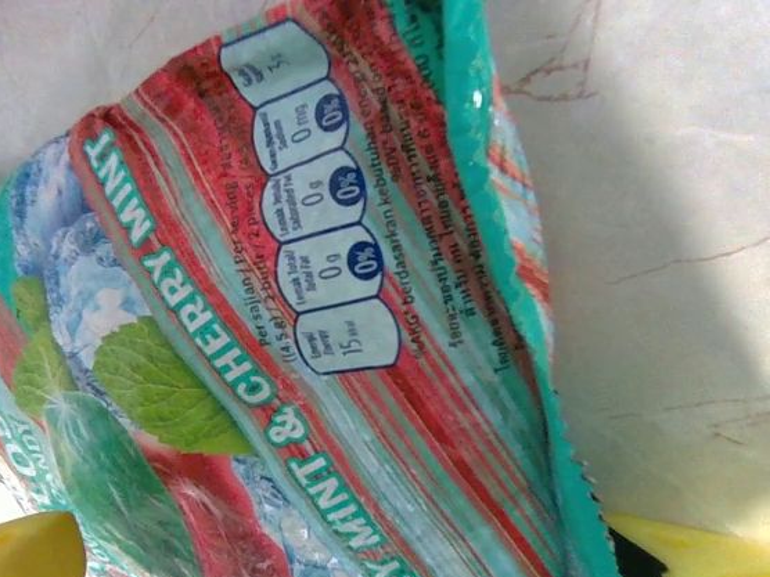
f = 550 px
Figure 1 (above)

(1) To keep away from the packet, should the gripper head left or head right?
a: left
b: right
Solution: b
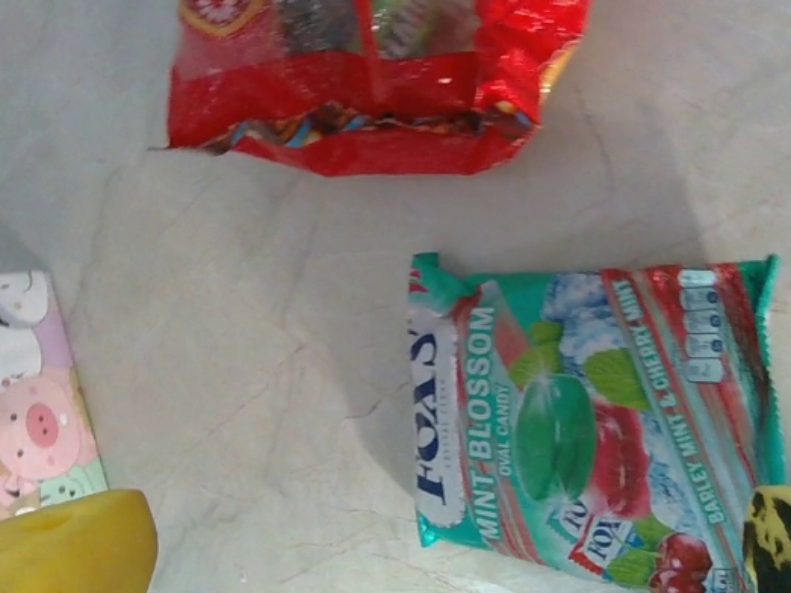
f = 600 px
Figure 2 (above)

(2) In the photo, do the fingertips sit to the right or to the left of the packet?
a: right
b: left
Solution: b
